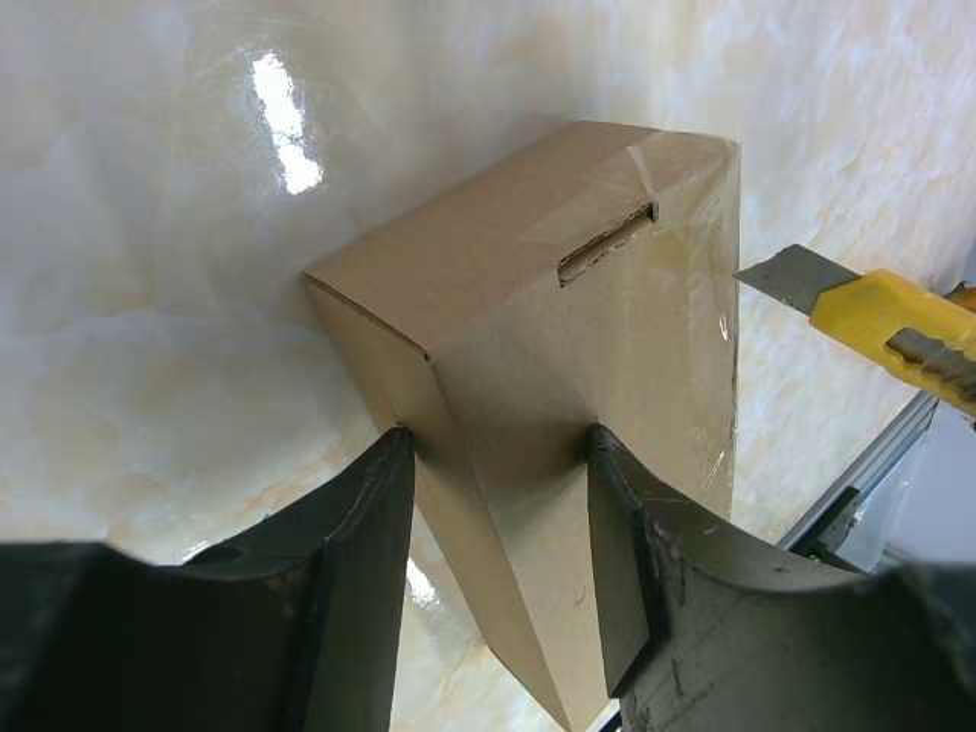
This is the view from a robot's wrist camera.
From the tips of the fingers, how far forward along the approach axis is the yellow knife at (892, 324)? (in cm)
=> 1.4 cm
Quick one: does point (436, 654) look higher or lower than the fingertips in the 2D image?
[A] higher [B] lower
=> B
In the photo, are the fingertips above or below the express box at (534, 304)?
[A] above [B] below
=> B
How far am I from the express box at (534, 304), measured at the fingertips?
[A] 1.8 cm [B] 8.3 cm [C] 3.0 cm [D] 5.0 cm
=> D
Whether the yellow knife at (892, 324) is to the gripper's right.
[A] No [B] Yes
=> B
